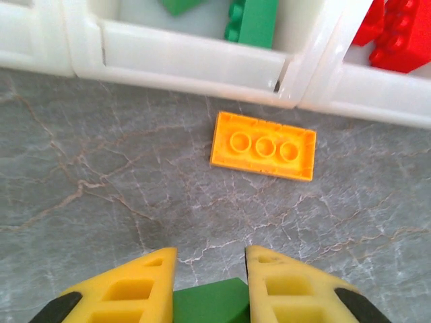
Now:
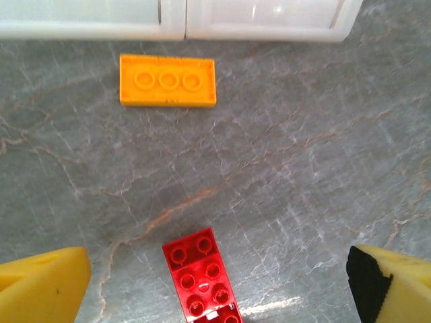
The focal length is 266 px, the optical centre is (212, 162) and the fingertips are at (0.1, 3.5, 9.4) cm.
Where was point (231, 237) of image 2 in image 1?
out of view
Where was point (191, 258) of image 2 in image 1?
out of view
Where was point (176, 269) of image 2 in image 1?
out of view
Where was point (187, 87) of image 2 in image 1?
[283, 158]
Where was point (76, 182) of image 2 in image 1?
[146, 241]
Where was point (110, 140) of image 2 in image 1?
[189, 200]
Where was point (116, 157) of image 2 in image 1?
[193, 221]
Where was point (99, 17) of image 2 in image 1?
[212, 77]
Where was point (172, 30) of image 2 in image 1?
[286, 100]
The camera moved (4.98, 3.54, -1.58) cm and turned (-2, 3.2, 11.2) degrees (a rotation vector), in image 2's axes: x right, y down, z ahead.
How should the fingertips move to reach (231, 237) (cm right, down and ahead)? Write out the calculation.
Match in image 1: out of view, so can't triangulate
Depth by eye ≈ 18.5 cm
Right of the camera = (x - centre x) · depth / focal length = (231 - 212) · 18.5 / 266 = 1.3 cm
Down from the camera = (y - centre y) · depth / focal length = (237 - 162) · 18.5 / 266 = 5.2 cm
Offset = (right, down, depth) - fingertips = (1.3, 5.2, 18.5) - (0.1, 3.5, 9.4) = (1.2, 1.7, 9.1) cm
Between the fingers? no
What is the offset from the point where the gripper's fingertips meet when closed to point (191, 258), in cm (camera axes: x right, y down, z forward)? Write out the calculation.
Match in image 1: out of view, so can't triangulate
Depth by eye ≈ 15.9 cm
Right of the camera = (x - centre x) · depth / focal length = (191 - 212) · 15.9 / 266 = -1.3 cm
Down from the camera = (y - centre y) · depth / focal length = (258 - 162) · 15.9 / 266 = 5.7 cm
Offset = (right, down, depth) - fingertips = (-1.3, 5.7, 15.9) - (0.1, 3.5, 9.4) = (-1.4, 2.2, 6.5) cm
Between the fingers? no
